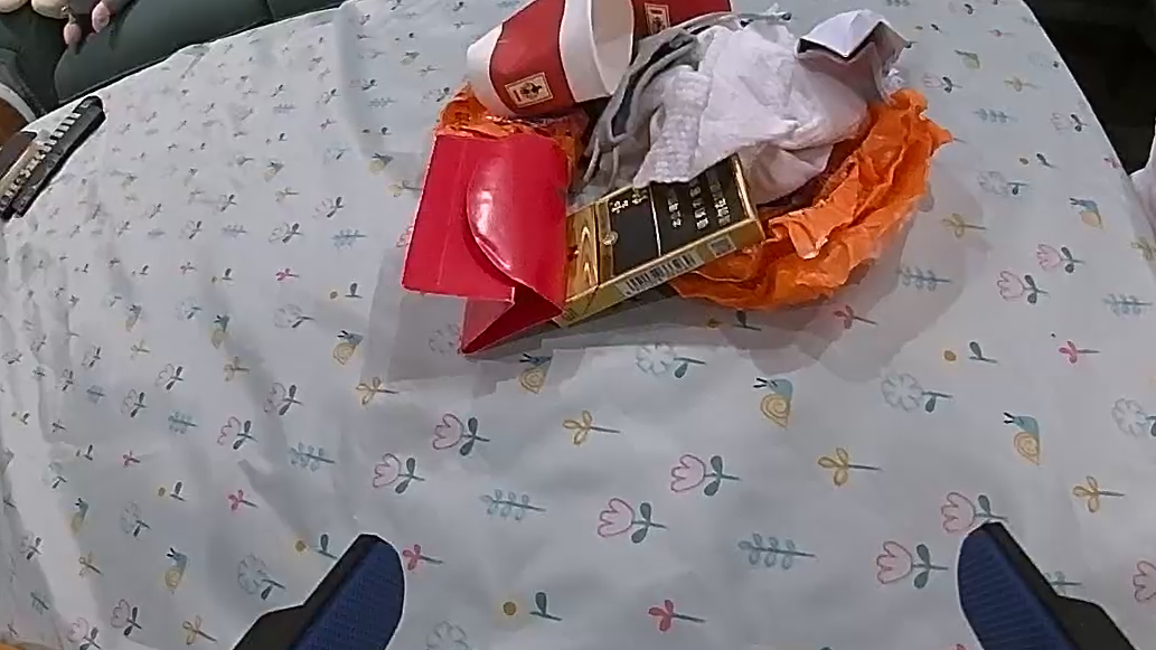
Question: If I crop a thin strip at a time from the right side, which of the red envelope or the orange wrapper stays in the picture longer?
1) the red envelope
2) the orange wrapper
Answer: 1

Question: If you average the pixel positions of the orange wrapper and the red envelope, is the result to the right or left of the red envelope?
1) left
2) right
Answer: 2

